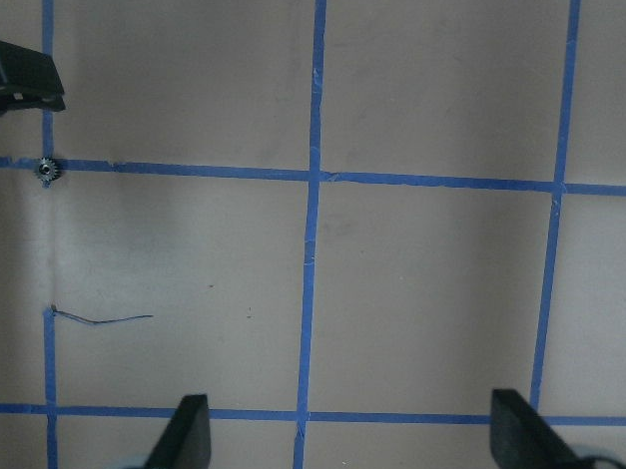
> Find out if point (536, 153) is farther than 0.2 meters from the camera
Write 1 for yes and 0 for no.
1
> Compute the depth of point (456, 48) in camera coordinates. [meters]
Along the camera's viewing axis, point (456, 48) is 0.427 meters out.
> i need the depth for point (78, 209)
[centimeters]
Measured from the camera, point (78, 209) is 43.2 centimeters away.
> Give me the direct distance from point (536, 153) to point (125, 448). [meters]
Point (536, 153) and point (125, 448) are 0.499 meters apart.
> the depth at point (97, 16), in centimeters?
The range from the camera to point (97, 16) is 41.2 centimeters.
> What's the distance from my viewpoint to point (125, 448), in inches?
The estimated depth of point (125, 448) from the camera is 18.2 inches.
